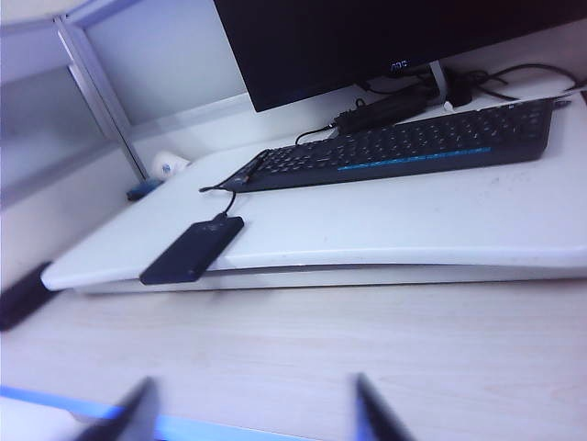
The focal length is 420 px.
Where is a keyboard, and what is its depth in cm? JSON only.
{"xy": [506, 133], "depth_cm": 45.2}
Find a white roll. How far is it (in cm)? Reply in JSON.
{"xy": [168, 164], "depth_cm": 96.3}
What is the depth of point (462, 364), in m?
0.315
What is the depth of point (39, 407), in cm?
44.7
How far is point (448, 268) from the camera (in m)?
0.376
